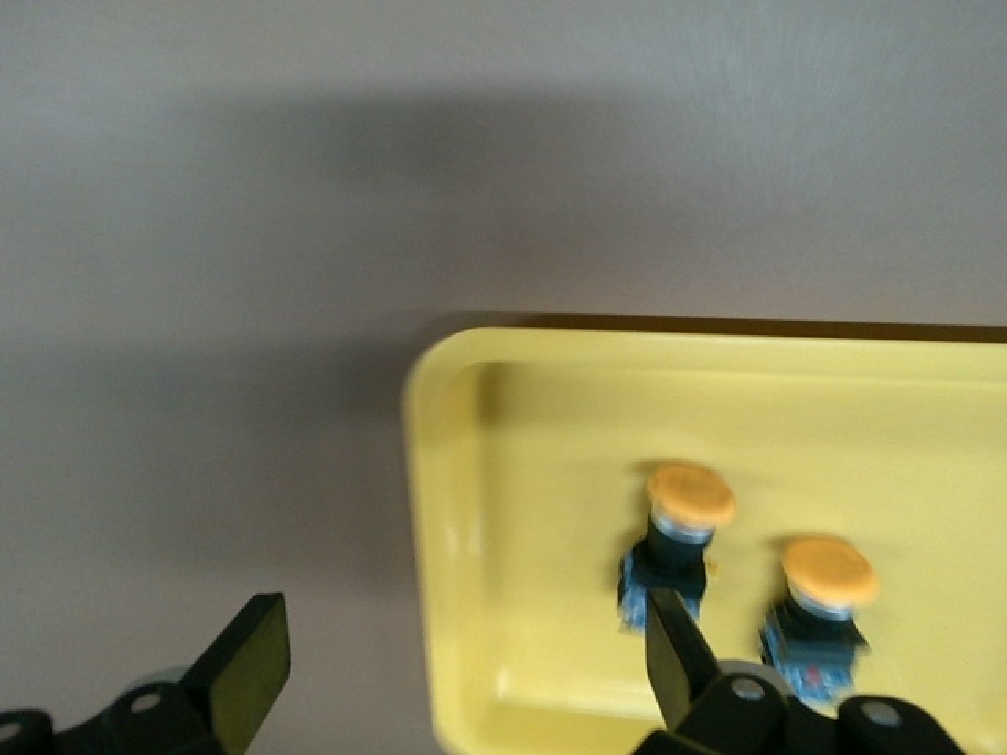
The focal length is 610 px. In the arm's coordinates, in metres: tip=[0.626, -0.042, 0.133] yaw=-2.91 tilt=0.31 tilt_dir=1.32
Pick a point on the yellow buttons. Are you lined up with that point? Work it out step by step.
Yellow buttons: pixel (680, 535)
Where the gripper would land: (522, 399)
Offset right in the picture ≈ 0.075 m
Offset up in the picture ≈ -0.049 m
Picture right, in the arm's axes = (cos(yaw), sin(yaw)) = (cos(-2.91), sin(-2.91)) = (-0.973, -0.230)
Picture up, in the arm's axes = (-sin(yaw), cos(yaw)) = (0.230, -0.973)
Move = offset right * picture right + offset up * picture up = 0.075 * (-0.973, -0.230) + (-0.049) * (0.230, -0.973) = (-0.084, 0.030) m
Target = tip + move = (0.626, -0.042) + (-0.084, 0.030) = (0.542, -0.012) m
Distance to move = sqrt((-0.084)^2 + 0.030^2) = 0.089 m
Lined up (within 0.02 m)? 0.089 >= 0.02, so no
